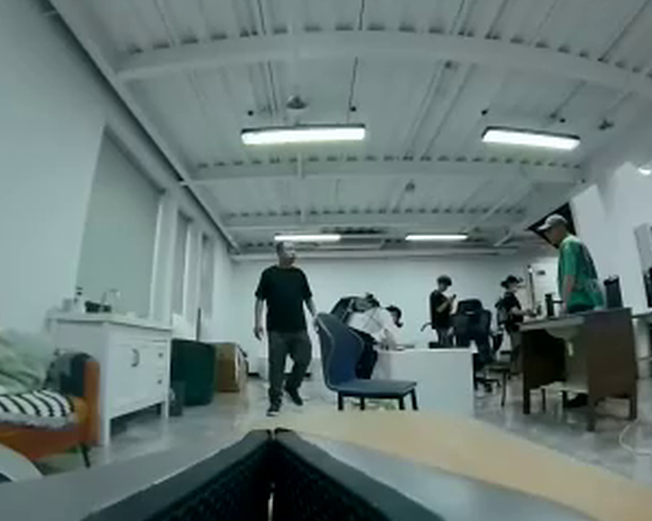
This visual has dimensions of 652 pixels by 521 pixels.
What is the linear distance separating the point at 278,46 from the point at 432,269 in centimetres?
395.2

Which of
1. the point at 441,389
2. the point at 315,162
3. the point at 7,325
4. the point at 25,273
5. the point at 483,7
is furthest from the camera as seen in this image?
the point at 315,162

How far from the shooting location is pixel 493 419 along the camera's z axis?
2326 millimetres

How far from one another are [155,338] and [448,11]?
130.31 inches

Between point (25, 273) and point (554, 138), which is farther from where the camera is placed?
point (554, 138)

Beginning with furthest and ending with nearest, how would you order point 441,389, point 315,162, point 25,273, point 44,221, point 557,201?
point 557,201
point 315,162
point 441,389
point 44,221
point 25,273

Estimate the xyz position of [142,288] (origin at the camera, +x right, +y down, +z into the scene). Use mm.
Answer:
(-1995, 309, 3257)

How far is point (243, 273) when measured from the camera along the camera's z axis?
493.0 centimetres

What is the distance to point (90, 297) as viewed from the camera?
230.3 cm

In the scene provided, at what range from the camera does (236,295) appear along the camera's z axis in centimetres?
486.6

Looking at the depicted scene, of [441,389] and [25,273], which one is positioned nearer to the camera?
[25,273]

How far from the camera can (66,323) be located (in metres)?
1.649

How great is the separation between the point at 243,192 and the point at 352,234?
5.824 ft

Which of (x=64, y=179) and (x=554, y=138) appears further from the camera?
(x=554, y=138)

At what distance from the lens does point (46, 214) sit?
5.499 feet

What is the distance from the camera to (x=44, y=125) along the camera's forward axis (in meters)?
1.610

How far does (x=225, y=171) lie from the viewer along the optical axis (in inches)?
155.77

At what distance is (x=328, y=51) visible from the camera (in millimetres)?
2207

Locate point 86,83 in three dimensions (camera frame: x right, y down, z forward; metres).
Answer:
(-1.831, -1.424, 2.007)

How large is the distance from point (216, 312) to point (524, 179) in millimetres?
4735

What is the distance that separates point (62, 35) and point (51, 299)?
191.0 cm

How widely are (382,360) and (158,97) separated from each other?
3.274m

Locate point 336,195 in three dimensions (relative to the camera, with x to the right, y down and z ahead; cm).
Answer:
(16.7, -94.5, 476.7)
